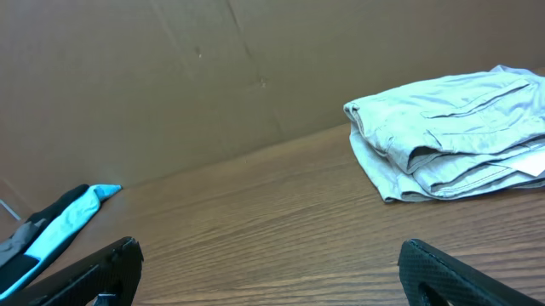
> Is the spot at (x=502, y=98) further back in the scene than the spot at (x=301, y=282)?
Yep
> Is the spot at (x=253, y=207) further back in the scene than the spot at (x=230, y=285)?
Yep
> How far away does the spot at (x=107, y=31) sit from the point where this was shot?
22.8 inches
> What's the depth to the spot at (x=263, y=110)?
25.0 inches
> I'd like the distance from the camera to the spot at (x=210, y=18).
21.8 inches
